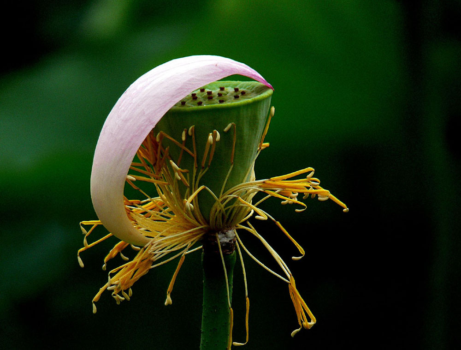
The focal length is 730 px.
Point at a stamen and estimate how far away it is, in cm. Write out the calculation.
Location: (173, 280)
Opposite edges: (165, 305), (183, 254)
Size in pixels = √((183 − 165)² + (305 − 254)²) = 54 px
Physical size ≈ 1.6 cm
Distance = focal length × physical size / size in pixels = 730 × 1.6 / 54 = 21.6 cm
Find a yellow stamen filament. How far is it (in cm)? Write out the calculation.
Location: (246, 298)
Opposite edges: (238, 242), (244, 344)
Size in pixels = √((244 − 238)² + (344 − 242)²) = 102 px
Physical size ≈ 3.0 cm
Distance = focal length × physical size / size in pixels = 730 × 3.0 / 102 = 21.5 cm
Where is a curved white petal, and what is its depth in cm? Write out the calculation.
Location: (140, 124)
Opposite edges: (93, 205), (198, 55)
Size in pixels = √((198 − 93)² + (205 − 55)²) = 183 px
Physical size ≈ 4.6 cm
Distance = focal length × physical size / size in pixels = 730 × 4.6 / 183 = 18.3 cm
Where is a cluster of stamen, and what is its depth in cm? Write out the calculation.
Location: (187, 216)
Opposite edges: (82, 231), (327, 190)
Size in pixels = √((327 − 82)² + (231 − 190)²) = 248 px
Physical size ≈ 7.3 cm
Distance = focal length × physical size / size in pixels = 730 × 7.3 / 248 = 21.5 cm
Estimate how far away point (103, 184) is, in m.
0.184
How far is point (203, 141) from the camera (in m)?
0.196
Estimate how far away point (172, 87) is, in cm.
18.0
